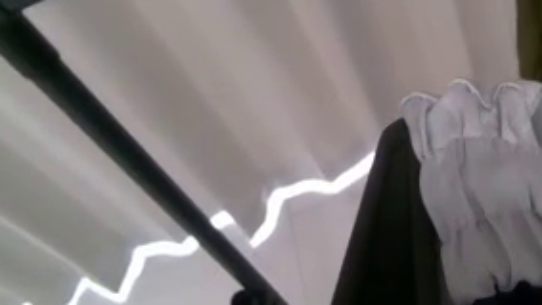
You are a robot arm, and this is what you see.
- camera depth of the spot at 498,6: 122 centimeters
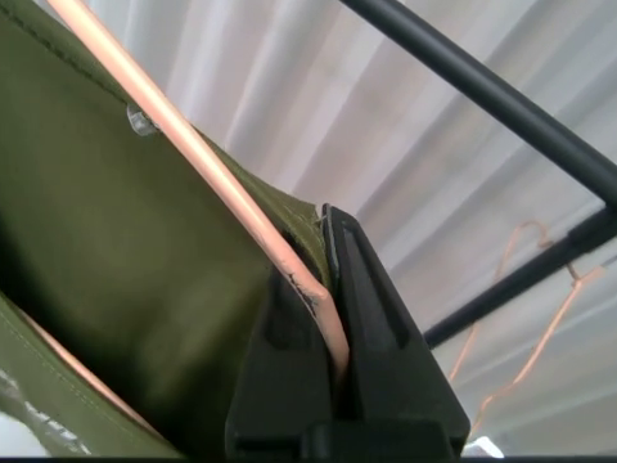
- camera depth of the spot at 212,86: 122 centimeters
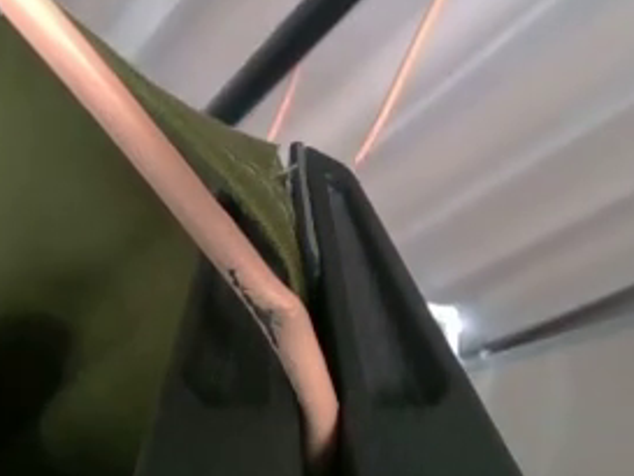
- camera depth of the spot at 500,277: 163 centimeters
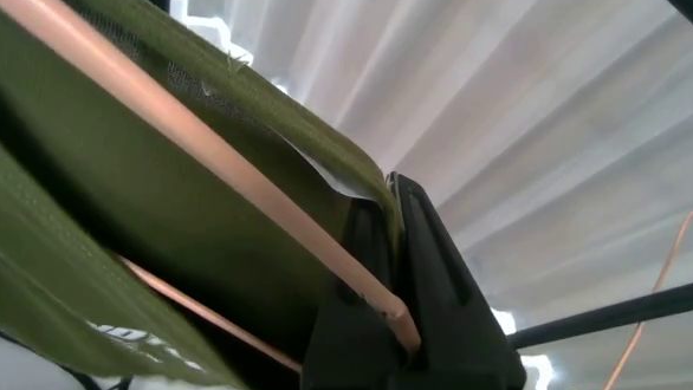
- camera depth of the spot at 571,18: 80 centimeters
